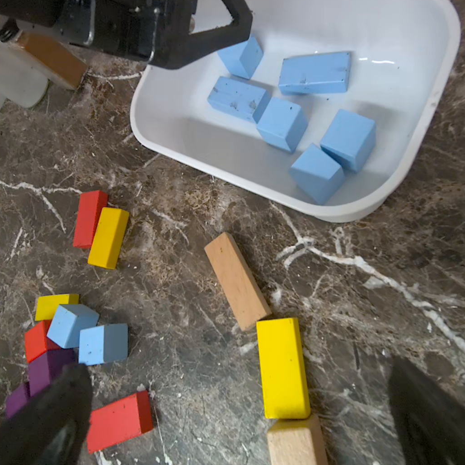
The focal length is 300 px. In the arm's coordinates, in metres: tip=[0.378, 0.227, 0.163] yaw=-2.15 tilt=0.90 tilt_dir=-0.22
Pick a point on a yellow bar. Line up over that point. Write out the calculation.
Yellow bar: pixel (281, 368)
Spot straight below the gripper: (322, 349)
Offset right in the image ≈ -0.028 m
Offset up in the image ≈ -0.011 m
Image right, in the arm's axes = (cos(yaw), sin(yaw)) = (cos(-2.15), sin(-2.15)) = (-0.547, -0.837)
Image up, in the arm's axes = (-sin(yaw), cos(yaw)) = (0.837, -0.547)
Move = offset right × image right + offset up × image up = -0.028 × (-0.547, -0.837) + (-0.011) × (0.837, -0.547) = (0.006, 0.029) m
New position = tip + move = (0.378, 0.227) + (0.006, 0.029) = (0.384, 0.256) m
Length of the move = √(0.006² + 0.029²) = 0.030 m
Lined up already (within 0.02 m)? 0.030 ≥ 0.02, so no
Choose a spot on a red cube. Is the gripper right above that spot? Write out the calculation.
Red cube: pixel (35, 339)
Spot straight below the gripper: (322, 349)
Offset right in the image ≈ -0.279 m
Offset up in the image ≈ 0.001 m
Image right, in the arm's axes = (cos(yaw), sin(yaw)) = (cos(-2.15), sin(-2.15)) = (-0.547, -0.837)
Image up, in the arm's axes = (-sin(yaw), cos(yaw)) = (0.837, -0.547)
Move = offset right × image right + offset up × image up = -0.279 × (-0.547, -0.837) + 0.001 × (0.837, -0.547) = (0.153, 0.233) m
New position = tip + move = (0.378, 0.227) + (0.153, 0.233) = (0.531, 0.460) m
Length of the move = √(0.153² + 0.233²) = 0.279 m
Lined up (within 0.02 m)? 0.279 ≥ 0.02, so no
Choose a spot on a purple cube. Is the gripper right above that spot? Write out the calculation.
Purple cube: pixel (49, 368)
Spot straight below the gripper: (322, 349)
Offset right in the image ≈ -0.254 m
Offset up in the image ≈ -0.021 m
Image right, in the arm's axes = (cos(yaw), sin(yaw)) = (cos(-2.15), sin(-2.15)) = (-0.547, -0.837)
Image up, in the arm's axes = (-sin(yaw), cos(yaw)) = (0.837, -0.547)
Move = offset right × image right + offset up × image up = -0.254 × (-0.547, -0.837) + (-0.021) × (0.837, -0.547) = (0.121, 0.224) m
New position = tip + move = (0.378, 0.227) + (0.121, 0.224) = (0.499, 0.451) m
Length of the move = √(0.121² + 0.224²) = 0.255 m
Lined up (within 0.02 m)? 0.255 ≥ 0.02, so no
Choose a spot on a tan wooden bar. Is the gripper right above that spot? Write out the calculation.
Tan wooden bar: pixel (236, 280)
Spot straight below the gripper: (322, 349)
Offset right in the image ≈ -0.062 m
Offset up in the image ≈ 0.048 m
Image right, in the arm's axes = (cos(yaw), sin(yaw)) = (cos(-2.15), sin(-2.15)) = (-0.547, -0.837)
Image up, in the arm's axes = (-sin(yaw), cos(yaw)) = (0.837, -0.547)
Move = offset right × image right + offset up × image up = -0.062 × (-0.547, -0.837) + 0.048 × (0.837, -0.547) = (0.074, 0.026) m
New position = tip + move = (0.378, 0.227) + (0.074, 0.026) = (0.452, 0.253) m
Length of the move = √(0.074² + 0.026²) = 0.078 m
Lined up (within 0.02 m)? 0.078 ≥ 0.02, so no
